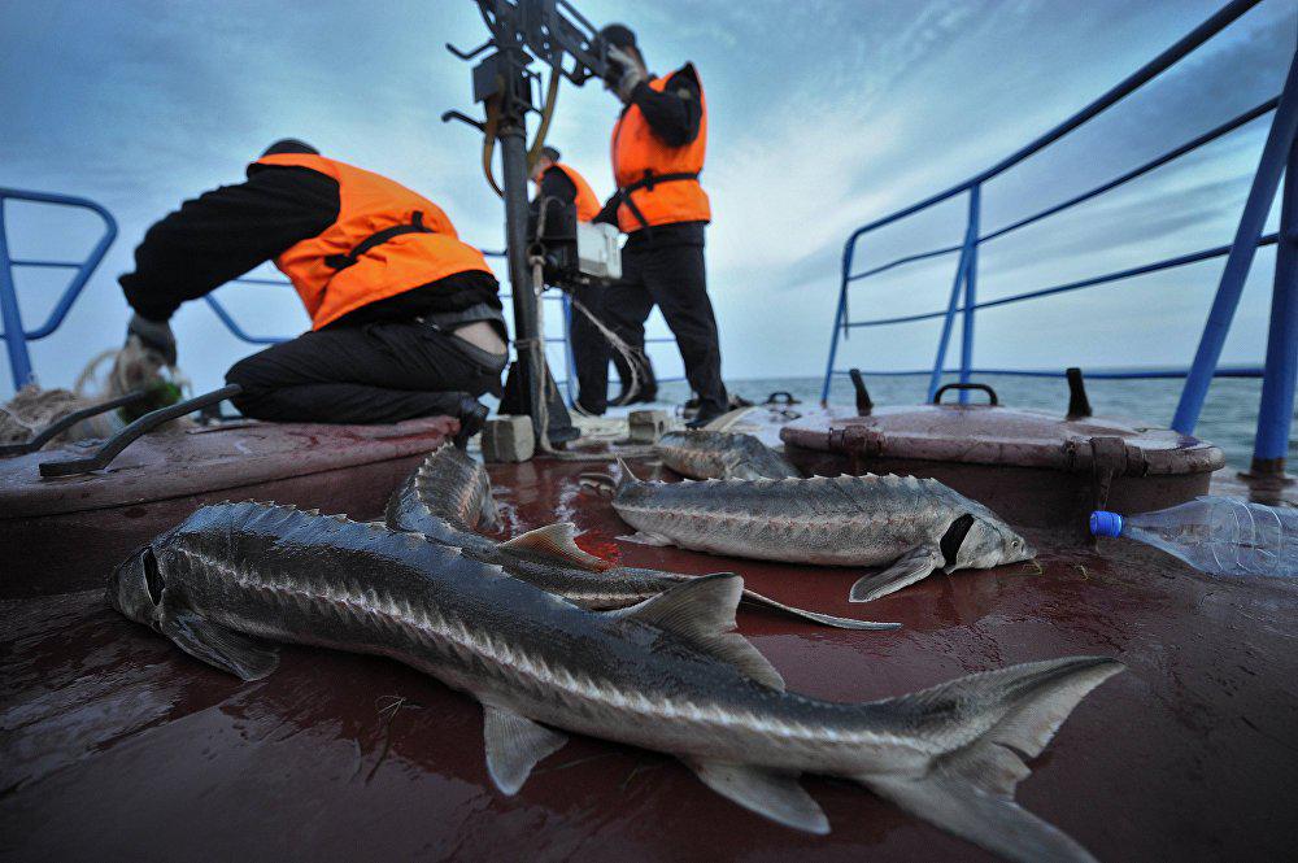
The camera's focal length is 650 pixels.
Is it the sturgeon at (538, 548) or the black pants at (364, 375) that's farther from the camera? Answer: The black pants lie farther out.
Am I right that the standing man at (661, 216) is wider than 0.26 m? Write 1 for yes and 0 for no. Answer: 1
What's the overall length of the standing man at (661, 216)? Report lengths in m. Roughly is fine. Answer: I make the standing man at (661, 216) about 1.7 m.
Depth reading at the standing man at (661, 216)? Report lengths in m. Roughly is fine. Answer: Depth: 2.7 m.
